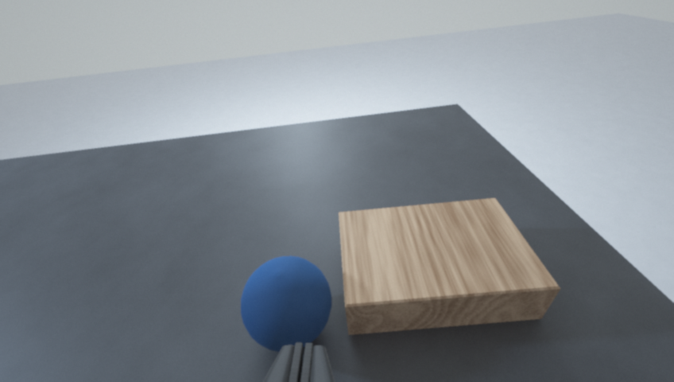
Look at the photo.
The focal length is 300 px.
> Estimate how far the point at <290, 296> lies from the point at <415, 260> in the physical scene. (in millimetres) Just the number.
60
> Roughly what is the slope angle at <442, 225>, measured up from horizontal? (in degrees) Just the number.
0
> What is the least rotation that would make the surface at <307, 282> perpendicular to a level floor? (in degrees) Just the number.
53
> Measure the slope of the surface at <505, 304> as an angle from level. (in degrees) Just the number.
90
